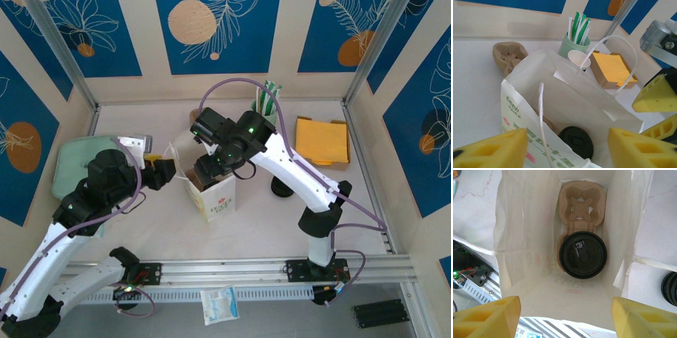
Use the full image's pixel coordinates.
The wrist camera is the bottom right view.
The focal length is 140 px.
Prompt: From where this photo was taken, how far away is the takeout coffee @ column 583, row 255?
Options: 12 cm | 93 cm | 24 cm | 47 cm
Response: 24 cm

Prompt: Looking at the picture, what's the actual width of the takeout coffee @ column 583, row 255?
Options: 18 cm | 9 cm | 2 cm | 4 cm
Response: 9 cm

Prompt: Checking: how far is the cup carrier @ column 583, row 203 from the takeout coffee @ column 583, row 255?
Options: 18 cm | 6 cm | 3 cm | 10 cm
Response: 18 cm

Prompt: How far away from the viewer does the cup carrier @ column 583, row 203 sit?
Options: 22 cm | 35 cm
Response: 35 cm

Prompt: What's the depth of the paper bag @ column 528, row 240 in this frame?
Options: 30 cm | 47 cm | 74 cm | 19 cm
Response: 19 cm

